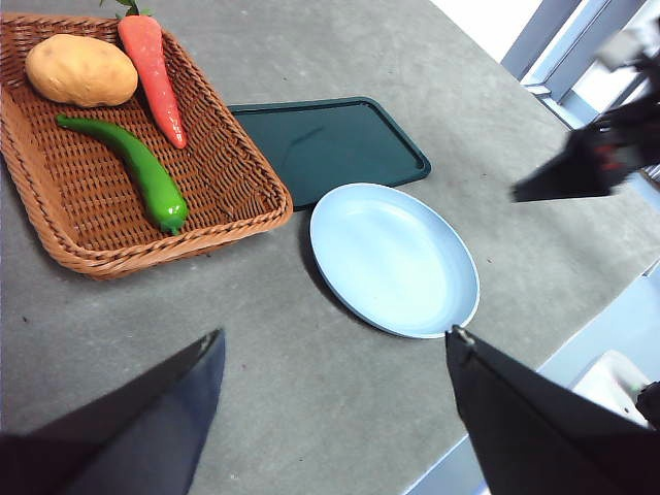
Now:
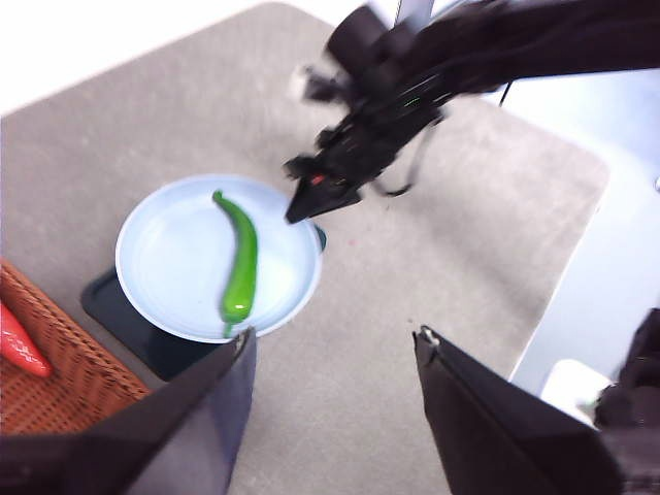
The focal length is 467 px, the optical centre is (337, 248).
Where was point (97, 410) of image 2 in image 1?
[219, 192]
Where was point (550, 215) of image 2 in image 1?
[619, 242]
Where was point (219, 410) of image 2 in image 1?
on the gripper
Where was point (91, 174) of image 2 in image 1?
[243, 35]
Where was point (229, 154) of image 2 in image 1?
[360, 75]
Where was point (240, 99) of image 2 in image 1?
[377, 43]
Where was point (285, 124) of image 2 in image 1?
[410, 77]
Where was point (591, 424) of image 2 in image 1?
[631, 405]
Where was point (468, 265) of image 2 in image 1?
[545, 245]
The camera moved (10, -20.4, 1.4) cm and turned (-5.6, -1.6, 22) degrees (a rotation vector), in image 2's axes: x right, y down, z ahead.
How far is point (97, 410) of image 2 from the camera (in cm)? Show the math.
Match in image 1: (219, 192)
Lens distortion: small
Corrected for the turn = (219, 192) rotated by (5.6, 1.6, -22) degrees = (210, 193)
Disparity in y = 193 − 410 = -217 px
Pixels from centre = 193 − 248 = -55 px
Depth = (focal length × move down − pixels from centre × move ahead) ÷ disparity = (467 × (-20.4) − (-55) × 1.4) ÷ (-217) = (-9526.8 − (-77)) ÷ (-217) = -9449.8 ÷ (-217) = 43.5 cm
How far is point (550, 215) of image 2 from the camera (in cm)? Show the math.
Match in image 1: (619, 242)
Lens distortion: small
Corrected for the turn = (619, 242) rotated by (5.6, 1.6, -22) degrees = (609, 85)
Disparity in y = 85 − 215 = -130 px
Pixels from centre = 85 − 248 = -163 px
Depth = (focal length × move down − pixels from centre × move ahead) ÷ disparity = (467 × (-20.4) − (-163) × 1.4) ÷ (-130) = (-9526.8 − (-228.2)) ÷ (-130) = -9298.6 ÷ (-130) = 71.5 cm
